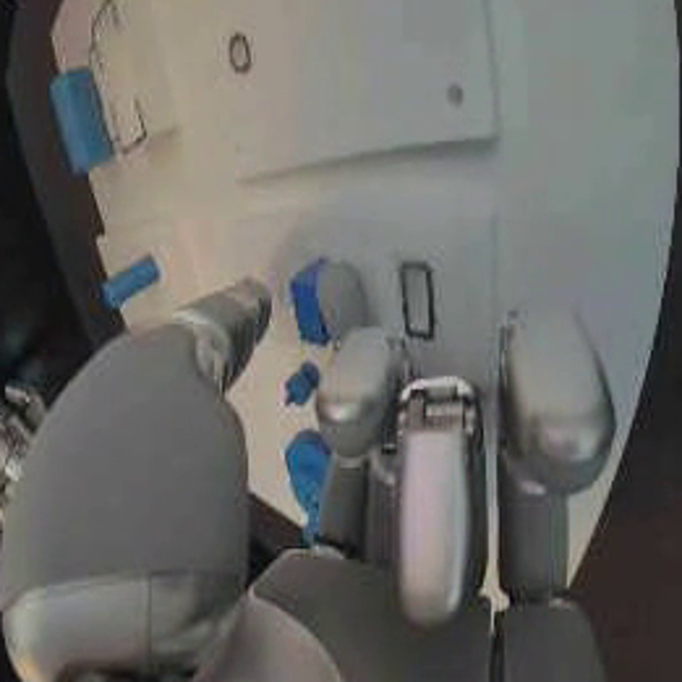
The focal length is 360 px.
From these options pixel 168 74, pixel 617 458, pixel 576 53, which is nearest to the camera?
pixel 576 53

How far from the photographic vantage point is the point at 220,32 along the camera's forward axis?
0.12 meters

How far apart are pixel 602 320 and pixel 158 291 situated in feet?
0.84

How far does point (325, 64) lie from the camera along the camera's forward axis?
0.333 ft

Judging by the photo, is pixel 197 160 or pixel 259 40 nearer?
pixel 259 40

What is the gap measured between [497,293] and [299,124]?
0.08 m

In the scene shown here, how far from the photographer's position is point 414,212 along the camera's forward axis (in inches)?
4.39

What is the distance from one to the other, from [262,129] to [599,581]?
0.22 meters

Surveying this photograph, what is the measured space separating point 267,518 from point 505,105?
1.118ft

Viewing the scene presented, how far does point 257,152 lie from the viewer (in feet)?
0.43

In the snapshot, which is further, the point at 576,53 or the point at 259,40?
the point at 259,40

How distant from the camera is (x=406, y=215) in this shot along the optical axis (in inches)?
4.46

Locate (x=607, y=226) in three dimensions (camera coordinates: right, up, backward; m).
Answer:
(0.074, 0.025, -0.082)

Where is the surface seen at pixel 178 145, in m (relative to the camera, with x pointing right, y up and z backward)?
(-0.084, 0.084, -0.165)

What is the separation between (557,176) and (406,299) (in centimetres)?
5.9

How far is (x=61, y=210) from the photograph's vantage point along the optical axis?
0.35m

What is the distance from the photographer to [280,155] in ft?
0.41

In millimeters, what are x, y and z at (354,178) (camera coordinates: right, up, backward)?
(5, 45, -120)

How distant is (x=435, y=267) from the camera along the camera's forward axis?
0.373 ft

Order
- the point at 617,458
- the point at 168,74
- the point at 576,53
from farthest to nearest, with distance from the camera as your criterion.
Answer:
1. the point at 168,74
2. the point at 617,458
3. the point at 576,53

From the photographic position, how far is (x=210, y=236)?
0.583 feet

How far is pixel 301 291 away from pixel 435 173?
0.183ft
